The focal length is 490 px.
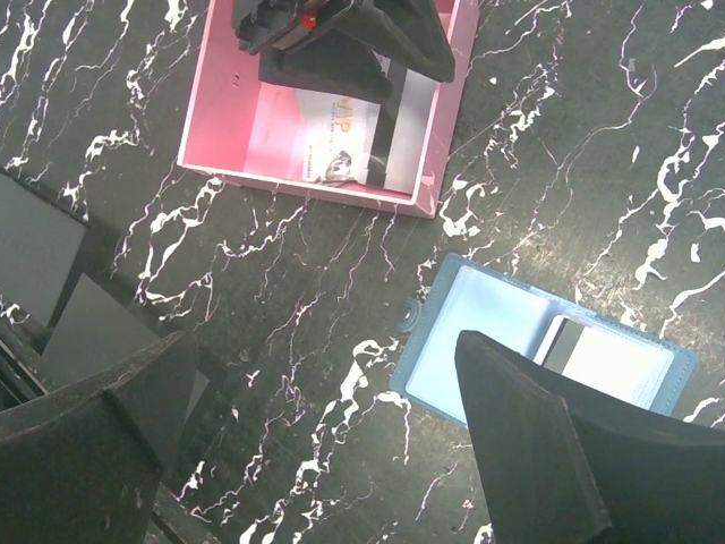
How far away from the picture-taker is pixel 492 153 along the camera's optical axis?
342 millimetres

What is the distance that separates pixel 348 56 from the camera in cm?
28.7

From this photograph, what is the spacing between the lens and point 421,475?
0.347m

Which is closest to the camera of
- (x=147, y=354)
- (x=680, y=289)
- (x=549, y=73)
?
(x=147, y=354)

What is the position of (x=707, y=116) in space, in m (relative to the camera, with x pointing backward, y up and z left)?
(-0.306, 0.093, -0.206)

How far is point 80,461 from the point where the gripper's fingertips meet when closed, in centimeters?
8.0

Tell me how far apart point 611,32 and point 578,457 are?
1.084 feet

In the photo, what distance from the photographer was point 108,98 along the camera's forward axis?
446mm

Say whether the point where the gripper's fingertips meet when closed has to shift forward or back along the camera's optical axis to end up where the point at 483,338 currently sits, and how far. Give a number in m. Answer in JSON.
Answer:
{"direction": "back", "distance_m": 0.019}

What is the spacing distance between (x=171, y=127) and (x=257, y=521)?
13.36 inches

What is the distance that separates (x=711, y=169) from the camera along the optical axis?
0.304 meters

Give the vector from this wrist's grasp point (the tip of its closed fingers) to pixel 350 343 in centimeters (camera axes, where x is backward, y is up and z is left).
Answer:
(-21.8, -3.3, -0.2)

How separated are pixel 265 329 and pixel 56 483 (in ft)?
1.049

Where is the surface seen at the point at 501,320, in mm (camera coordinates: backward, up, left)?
(-322, -31, -89)

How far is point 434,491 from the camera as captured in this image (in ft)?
1.129

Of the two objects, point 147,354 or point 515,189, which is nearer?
point 147,354

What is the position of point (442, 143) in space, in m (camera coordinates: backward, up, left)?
(-0.327, 0.084, -0.052)

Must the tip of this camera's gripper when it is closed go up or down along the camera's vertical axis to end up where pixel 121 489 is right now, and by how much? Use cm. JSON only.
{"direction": "down", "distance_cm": 2.2}

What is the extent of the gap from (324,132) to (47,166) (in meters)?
0.305

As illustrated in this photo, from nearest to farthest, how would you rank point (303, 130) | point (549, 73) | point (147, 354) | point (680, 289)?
point (147, 354) → point (680, 289) → point (549, 73) → point (303, 130)

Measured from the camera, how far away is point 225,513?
15.45 inches

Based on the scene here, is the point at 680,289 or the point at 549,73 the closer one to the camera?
the point at 680,289

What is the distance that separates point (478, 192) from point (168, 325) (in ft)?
0.910

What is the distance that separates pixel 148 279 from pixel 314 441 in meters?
0.203

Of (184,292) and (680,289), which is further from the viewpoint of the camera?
(184,292)

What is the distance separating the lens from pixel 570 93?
329mm

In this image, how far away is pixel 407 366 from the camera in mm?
342
